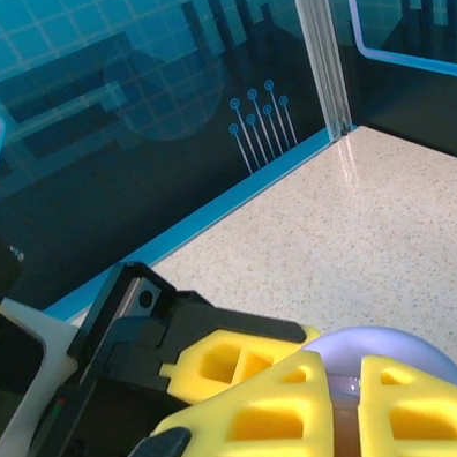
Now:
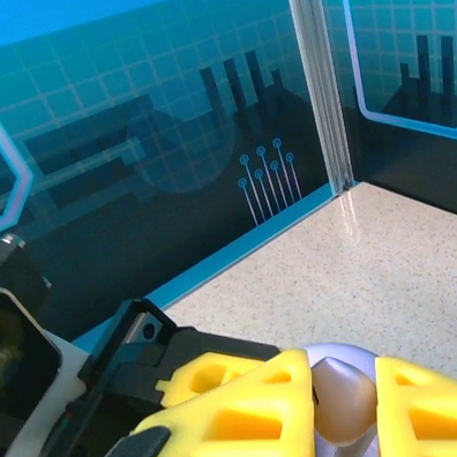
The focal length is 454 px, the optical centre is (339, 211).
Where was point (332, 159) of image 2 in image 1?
[329, 102]
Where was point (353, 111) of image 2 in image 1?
[350, 49]
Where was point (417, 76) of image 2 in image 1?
[418, 7]
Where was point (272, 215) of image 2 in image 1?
[267, 162]
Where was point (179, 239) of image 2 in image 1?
[169, 189]
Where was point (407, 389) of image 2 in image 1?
on the gripper
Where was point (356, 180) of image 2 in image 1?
[354, 124]
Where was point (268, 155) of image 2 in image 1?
[260, 98]
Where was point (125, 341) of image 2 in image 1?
moved
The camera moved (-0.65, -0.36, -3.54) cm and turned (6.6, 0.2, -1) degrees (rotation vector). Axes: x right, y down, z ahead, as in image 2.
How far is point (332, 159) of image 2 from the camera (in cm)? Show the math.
In image 1: (329, 102)
Lens distortion: small
Corrected for the turn = (329, 102) rotated by (-6.6, -0.2, 1) degrees = (329, 156)
Disparity in x = 329 - 332 = -3 px, too small to triangulate
Estimated depth ≈ 93.3 cm
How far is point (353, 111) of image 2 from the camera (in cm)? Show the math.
In image 1: (350, 49)
Lens distortion: small
Corrected for the turn = (350, 49) rotated by (-6.6, -0.2, 1) degrees = (350, 106)
Disparity in y = 106 - 111 = -5 px, too small to triangulate
Estimated depth ≈ 86.2 cm
